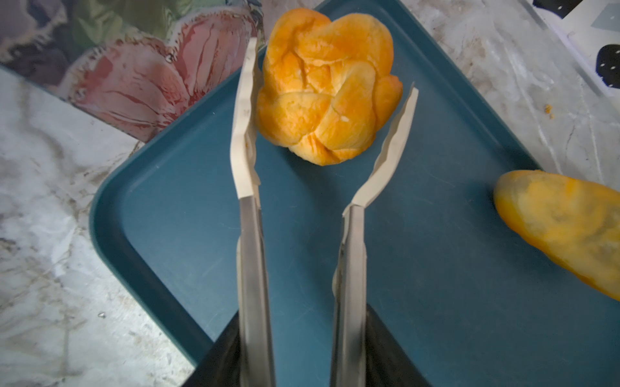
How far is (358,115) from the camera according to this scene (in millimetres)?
115

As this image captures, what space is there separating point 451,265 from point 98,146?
0.263 meters

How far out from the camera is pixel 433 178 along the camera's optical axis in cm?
17.1

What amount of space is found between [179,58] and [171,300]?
0.440 ft

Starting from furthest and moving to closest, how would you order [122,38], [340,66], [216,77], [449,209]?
[449,209]
[216,77]
[340,66]
[122,38]

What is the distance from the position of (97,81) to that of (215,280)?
11.4cm

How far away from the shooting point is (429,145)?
6.84 inches

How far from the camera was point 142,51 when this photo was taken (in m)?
0.096

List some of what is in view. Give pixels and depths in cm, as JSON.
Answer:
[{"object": "paper bag", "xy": [134, 76], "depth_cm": 10.0}, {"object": "blue tray", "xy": [419, 268], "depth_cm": 16.1}, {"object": "long roll", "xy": [563, 227], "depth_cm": 14.5}, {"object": "knotted roll", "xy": [325, 87], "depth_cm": 11.8}]

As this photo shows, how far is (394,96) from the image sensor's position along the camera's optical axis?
0.128m

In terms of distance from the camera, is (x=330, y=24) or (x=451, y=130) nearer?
(x=330, y=24)

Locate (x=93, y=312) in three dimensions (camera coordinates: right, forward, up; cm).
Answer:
(-13.2, 13.5, -7.1)

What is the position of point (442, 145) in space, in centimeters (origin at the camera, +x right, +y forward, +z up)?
(11.1, 17.6, 3.5)

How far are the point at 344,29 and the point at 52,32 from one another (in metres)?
0.117

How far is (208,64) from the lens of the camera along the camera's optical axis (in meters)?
0.133

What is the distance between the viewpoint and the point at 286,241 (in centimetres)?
15.0

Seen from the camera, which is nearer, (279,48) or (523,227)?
(279,48)

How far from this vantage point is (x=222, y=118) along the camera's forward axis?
0.498ft
